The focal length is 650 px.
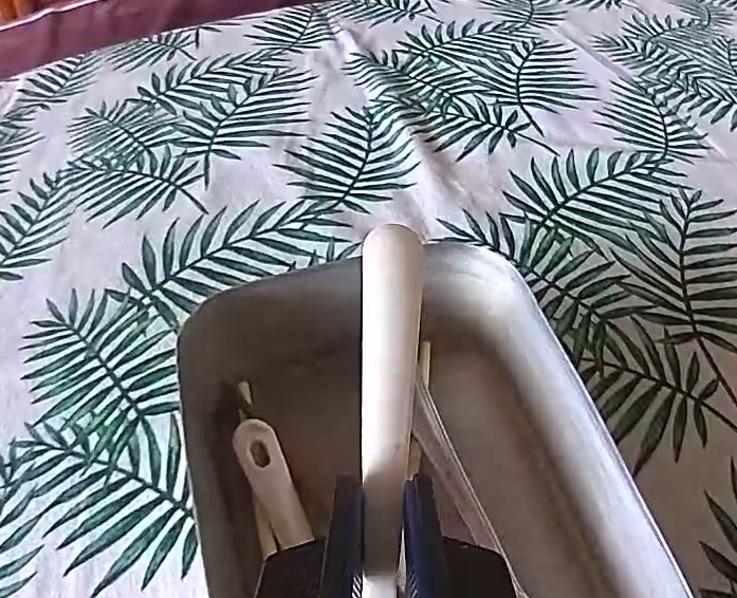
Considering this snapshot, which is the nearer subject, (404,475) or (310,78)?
(404,475)

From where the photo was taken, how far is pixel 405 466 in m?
0.131

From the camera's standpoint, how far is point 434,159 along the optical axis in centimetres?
36.7

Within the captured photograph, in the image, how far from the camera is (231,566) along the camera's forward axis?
191mm

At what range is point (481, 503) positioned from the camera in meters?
0.221

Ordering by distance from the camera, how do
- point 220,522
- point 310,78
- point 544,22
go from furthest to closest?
point 544,22
point 310,78
point 220,522

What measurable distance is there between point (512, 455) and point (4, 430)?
0.217 m

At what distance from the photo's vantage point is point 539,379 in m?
0.222

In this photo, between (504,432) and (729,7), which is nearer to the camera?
(504,432)

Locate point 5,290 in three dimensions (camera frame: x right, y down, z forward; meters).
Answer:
(-0.198, -0.007, 0.317)

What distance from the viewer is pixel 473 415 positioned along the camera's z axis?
0.246 meters

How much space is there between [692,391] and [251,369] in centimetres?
18.4

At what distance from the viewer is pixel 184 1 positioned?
898 mm

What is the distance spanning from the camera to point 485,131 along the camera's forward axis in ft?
1.282

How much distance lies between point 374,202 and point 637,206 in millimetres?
145

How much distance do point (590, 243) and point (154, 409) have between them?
0.221 meters

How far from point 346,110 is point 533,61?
0.157m

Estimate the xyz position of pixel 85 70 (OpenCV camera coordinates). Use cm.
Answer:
(-24.3, -19.8, 49.8)

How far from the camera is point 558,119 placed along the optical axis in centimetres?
39.9

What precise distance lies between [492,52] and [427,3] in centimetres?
11.7

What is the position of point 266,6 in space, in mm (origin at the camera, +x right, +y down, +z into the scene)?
(-144, -412, 844)

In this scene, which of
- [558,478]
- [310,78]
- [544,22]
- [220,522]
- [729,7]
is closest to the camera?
[220,522]

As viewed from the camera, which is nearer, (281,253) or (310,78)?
(281,253)
